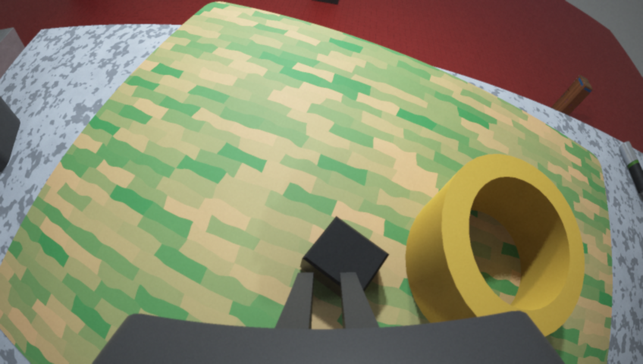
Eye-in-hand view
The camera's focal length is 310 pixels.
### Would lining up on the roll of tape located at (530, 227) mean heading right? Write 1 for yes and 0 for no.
1

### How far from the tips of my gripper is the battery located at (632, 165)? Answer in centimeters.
40 centimeters.

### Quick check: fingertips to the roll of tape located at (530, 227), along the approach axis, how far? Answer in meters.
0.04 meters.

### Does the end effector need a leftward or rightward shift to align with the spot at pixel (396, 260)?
Right.

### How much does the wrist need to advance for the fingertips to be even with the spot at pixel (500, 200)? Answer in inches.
2 inches.

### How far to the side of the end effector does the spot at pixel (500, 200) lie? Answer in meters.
Right: 0.11 meters.

